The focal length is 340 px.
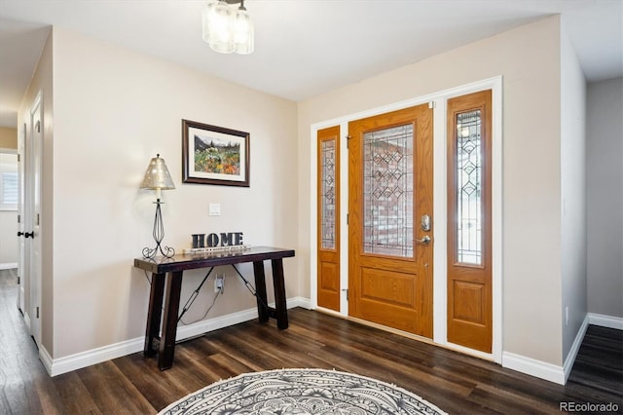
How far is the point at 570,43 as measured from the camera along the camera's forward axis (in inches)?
103

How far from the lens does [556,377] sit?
2.27 metres

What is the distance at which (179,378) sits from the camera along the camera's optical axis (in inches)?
92.1

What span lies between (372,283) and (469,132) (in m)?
1.67

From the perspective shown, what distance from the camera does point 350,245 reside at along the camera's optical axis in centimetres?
360

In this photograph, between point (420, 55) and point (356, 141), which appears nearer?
point (420, 55)

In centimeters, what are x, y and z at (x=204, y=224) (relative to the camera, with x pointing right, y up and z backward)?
(-103, -16, -328)

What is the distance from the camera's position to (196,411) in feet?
6.38

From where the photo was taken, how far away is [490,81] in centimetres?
261

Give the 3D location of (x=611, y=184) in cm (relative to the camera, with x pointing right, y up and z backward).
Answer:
(300, 23, -340)

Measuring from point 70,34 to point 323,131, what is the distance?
7.87 ft

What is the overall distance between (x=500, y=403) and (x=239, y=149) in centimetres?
301

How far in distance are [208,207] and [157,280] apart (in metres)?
0.87

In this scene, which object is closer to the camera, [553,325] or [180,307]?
[553,325]

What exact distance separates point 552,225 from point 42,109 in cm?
393

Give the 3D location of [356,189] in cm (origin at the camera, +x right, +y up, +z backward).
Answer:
(47, 19, -354)

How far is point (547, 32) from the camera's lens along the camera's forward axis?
2354 millimetres

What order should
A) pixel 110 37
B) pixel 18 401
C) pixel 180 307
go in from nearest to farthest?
1. pixel 18 401
2. pixel 110 37
3. pixel 180 307

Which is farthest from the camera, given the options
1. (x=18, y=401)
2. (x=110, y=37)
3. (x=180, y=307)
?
(x=180, y=307)

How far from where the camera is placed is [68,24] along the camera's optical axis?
2.41 metres

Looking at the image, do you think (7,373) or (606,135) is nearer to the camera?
(7,373)

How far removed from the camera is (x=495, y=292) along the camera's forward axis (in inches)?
101

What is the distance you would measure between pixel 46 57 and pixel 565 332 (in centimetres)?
433
